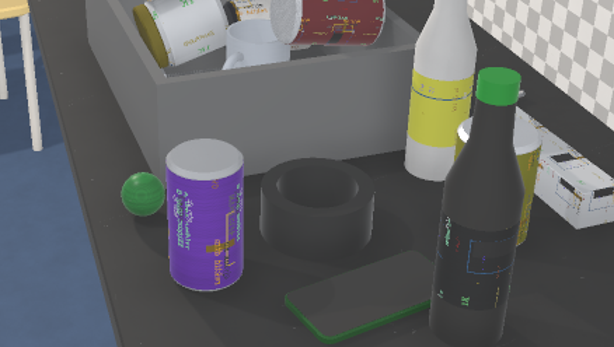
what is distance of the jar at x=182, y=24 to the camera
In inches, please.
Roughly 46.2 in.

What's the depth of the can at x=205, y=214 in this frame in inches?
Roughly 33.3 in.

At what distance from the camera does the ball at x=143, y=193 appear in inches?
Roughly 38.0 in.

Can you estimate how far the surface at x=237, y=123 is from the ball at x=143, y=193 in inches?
Roughly 5.1 in.

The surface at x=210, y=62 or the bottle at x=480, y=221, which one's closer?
The bottle at x=480, y=221.

